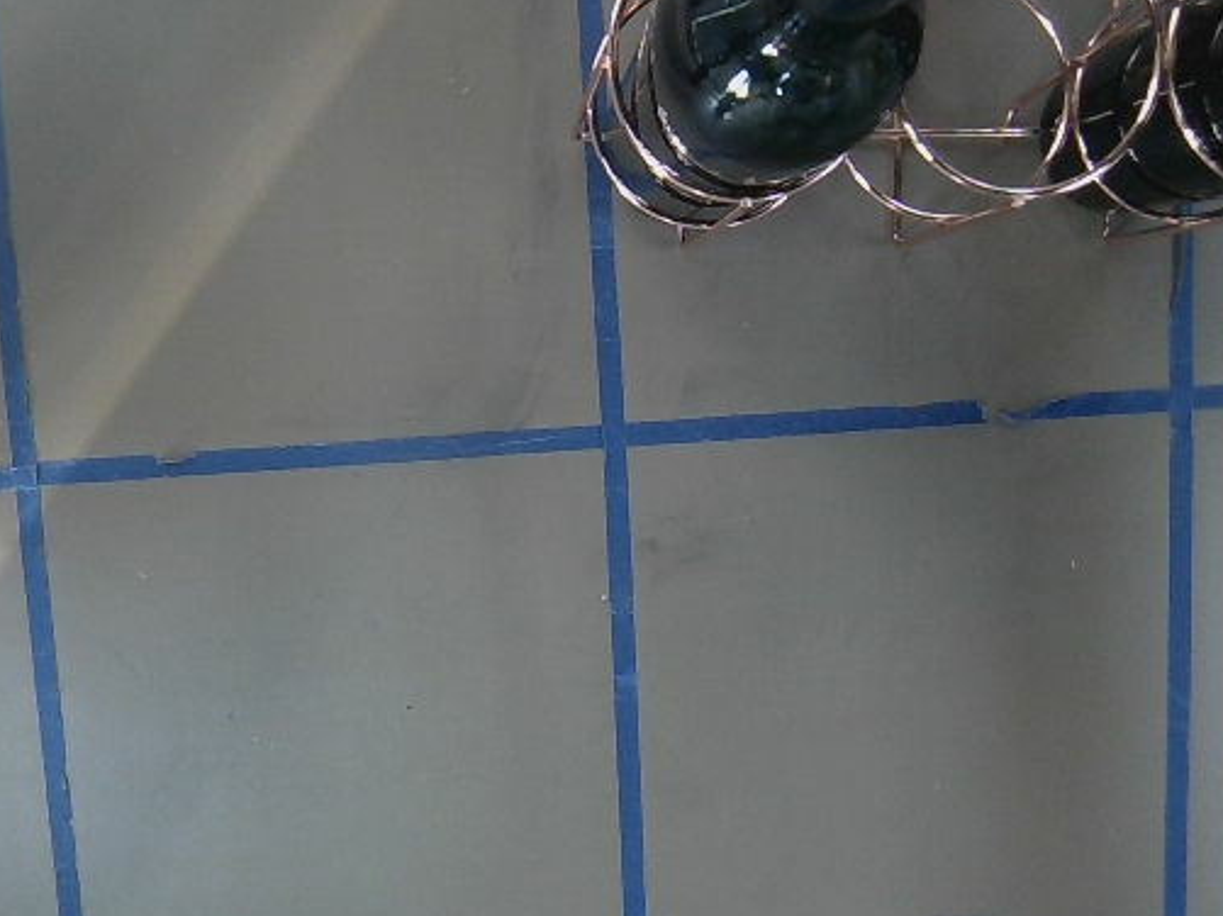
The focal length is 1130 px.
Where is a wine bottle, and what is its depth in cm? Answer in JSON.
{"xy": [785, 49], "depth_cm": 27.9}
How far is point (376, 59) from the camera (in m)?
0.449
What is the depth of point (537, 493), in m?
0.469
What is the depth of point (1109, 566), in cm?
47.6
